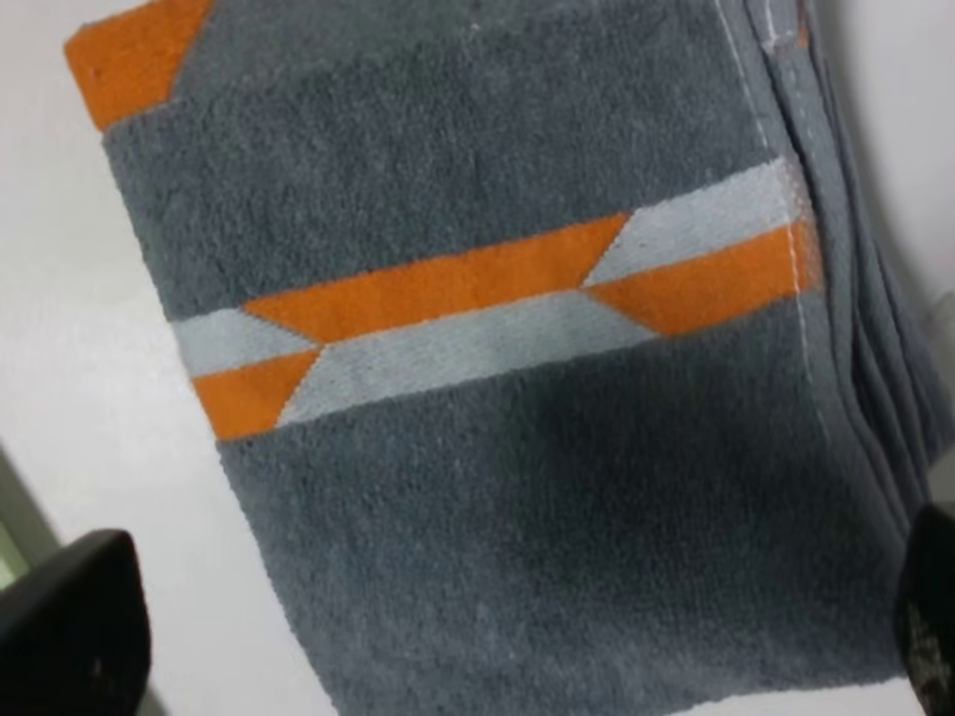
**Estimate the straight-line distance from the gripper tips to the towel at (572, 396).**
8.0 centimeters

